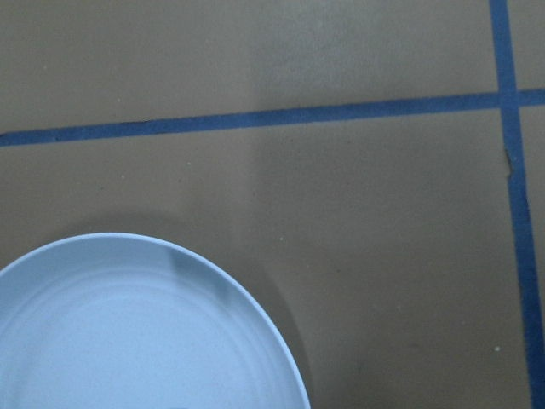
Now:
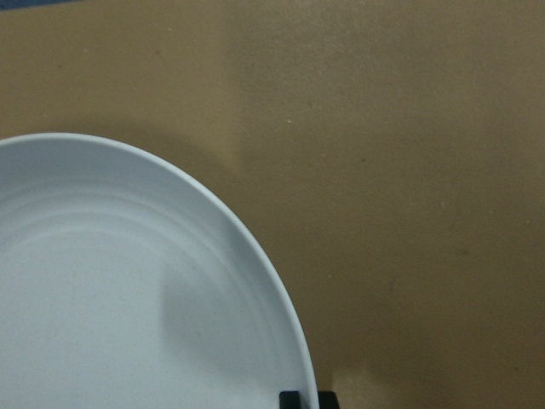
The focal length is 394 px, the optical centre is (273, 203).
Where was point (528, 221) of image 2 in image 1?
[463, 323]
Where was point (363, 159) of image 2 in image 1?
[338, 270]
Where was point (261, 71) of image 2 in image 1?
[259, 198]
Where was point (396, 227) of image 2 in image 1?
[363, 324]
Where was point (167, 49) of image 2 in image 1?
[187, 179]
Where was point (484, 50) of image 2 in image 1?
[429, 188]
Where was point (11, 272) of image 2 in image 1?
[65, 354]
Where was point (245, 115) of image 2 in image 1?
[248, 233]
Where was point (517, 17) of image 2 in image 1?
[454, 163]
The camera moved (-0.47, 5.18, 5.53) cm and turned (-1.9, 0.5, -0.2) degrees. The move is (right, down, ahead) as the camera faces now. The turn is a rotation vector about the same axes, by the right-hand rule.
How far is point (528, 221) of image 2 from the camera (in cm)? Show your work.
Match in image 1: (463, 323)
Lens distortion: small
Without the rotation = (463, 323) rotated by (1.9, -0.5, 0.2) degrees = (457, 309)
Disparity in y = 309 - 221 = 88 px
Pixels from centre = 309 - 203 = 106 px
Depth = (focal length × move down - pixels from centre × move ahead) / disparity = (394 × 5.18 - 106 × 5.53) / 88 = (2040.92 - 586.18) / 88 = 1454.74 / 88 = 16.5 cm
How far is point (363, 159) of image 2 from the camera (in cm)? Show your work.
Match in image 1: (338, 270)
Lens distortion: small
Without the rotation = (338, 270) rotated by (1.9, -0.5, 0.2) degrees = (334, 257)
Disparity in y = 257 - 159 = 98 px
Pixels from centre = 257 - 203 = 54 px
Depth = (focal length × move down - pixels from centre × move ahead) / disparity = (394 × 5.18 - 54 × 5.53) / 98 = (2040.92 - 298.62) / 98 = 1742.3 / 98 = 17.8 cm
